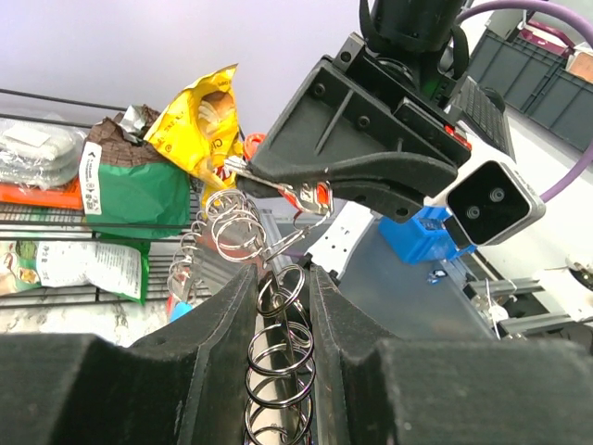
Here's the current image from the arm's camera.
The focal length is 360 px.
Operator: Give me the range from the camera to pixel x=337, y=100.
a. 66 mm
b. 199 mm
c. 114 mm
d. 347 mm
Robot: b. 199 mm
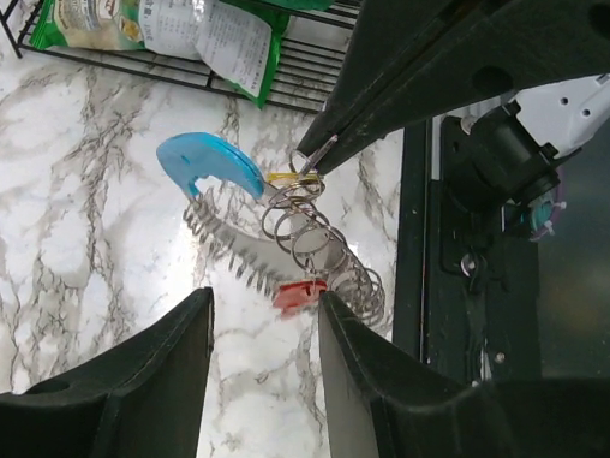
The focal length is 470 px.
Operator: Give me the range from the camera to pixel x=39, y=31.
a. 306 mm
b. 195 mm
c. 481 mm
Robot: c. 481 mm
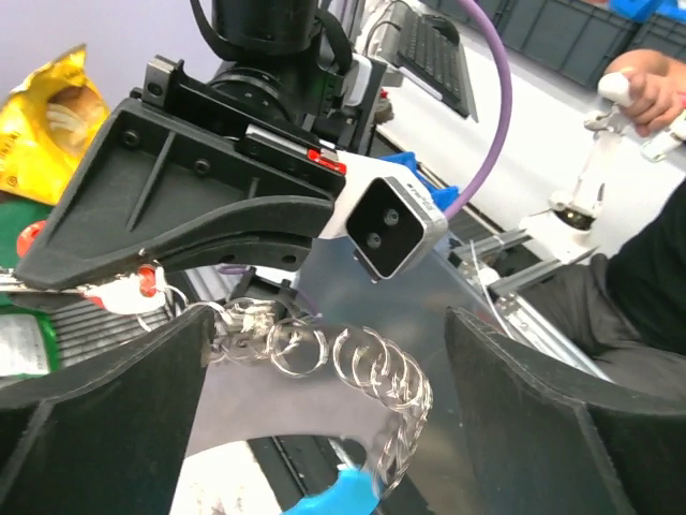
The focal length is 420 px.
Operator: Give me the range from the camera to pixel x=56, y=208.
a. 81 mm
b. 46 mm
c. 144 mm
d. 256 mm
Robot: c. 144 mm
